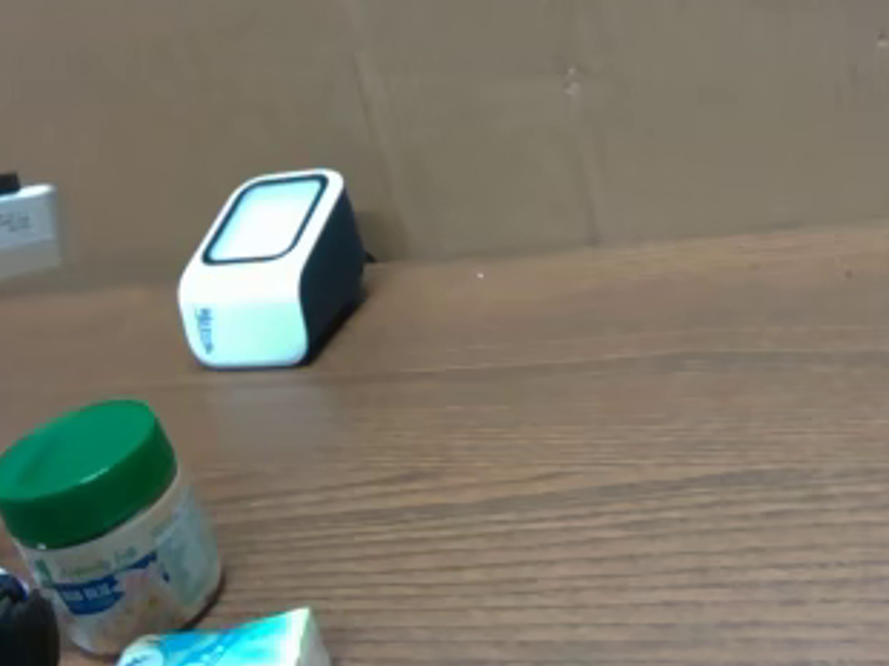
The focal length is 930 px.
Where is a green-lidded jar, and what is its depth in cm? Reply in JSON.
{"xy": [110, 524], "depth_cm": 34.9}
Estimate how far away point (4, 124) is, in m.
0.762
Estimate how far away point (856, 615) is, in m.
0.318
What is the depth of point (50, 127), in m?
0.750
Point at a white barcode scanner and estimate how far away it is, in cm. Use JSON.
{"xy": [272, 278], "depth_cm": 56.3}
